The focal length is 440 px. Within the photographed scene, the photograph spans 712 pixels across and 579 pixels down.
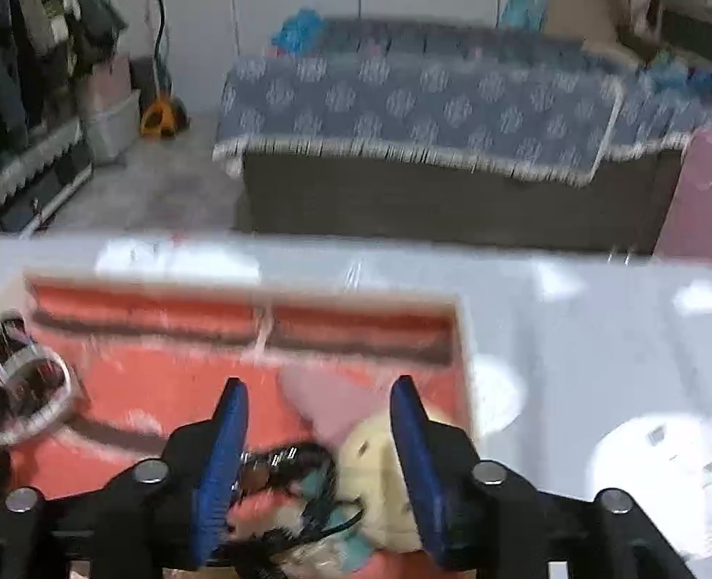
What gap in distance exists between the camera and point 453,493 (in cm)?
7.7

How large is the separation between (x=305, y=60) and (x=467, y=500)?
4.324 feet

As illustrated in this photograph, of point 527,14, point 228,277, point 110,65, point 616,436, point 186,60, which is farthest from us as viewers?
point 186,60

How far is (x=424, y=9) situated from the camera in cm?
267.6

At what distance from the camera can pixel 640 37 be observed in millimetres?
2173

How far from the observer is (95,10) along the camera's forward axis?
66.44 inches

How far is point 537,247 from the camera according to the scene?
5.055 ft

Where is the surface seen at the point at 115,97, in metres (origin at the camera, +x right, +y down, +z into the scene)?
(-1.547, -1.261, 2.364)

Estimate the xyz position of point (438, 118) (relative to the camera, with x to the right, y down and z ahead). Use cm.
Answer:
(25.8, -51.5, 125.1)

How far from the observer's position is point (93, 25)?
1.707 m

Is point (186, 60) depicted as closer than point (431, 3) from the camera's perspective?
No

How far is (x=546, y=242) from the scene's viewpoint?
1.522 metres

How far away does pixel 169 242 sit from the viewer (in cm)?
35.1

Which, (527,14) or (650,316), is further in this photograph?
(527,14)

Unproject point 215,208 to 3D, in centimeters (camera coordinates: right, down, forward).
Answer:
(-63.8, -37.1, 192.2)

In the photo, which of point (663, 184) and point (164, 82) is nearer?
point (663, 184)

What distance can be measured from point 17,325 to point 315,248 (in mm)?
238

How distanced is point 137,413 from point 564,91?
1415 millimetres

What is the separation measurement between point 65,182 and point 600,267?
2.496 m

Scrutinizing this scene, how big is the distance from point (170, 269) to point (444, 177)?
118.6cm

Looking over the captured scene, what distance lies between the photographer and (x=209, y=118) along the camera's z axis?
9.786ft

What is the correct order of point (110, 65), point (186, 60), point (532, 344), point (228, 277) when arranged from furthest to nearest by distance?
point (186, 60)
point (110, 65)
point (228, 277)
point (532, 344)

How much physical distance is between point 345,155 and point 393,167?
0.157m
